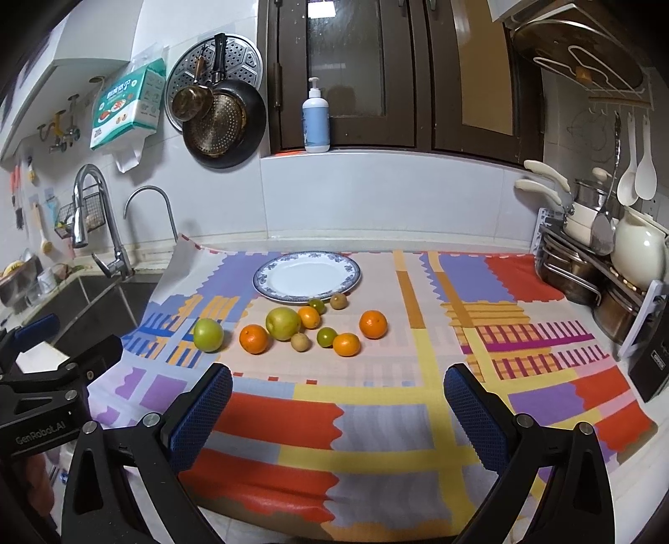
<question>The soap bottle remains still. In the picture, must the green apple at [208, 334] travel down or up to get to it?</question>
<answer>up</answer>
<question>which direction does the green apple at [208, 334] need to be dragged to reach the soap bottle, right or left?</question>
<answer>right</answer>
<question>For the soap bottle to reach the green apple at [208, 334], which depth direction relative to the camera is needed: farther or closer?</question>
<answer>closer</answer>
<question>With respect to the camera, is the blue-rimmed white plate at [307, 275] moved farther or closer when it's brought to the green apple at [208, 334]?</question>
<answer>closer</answer>
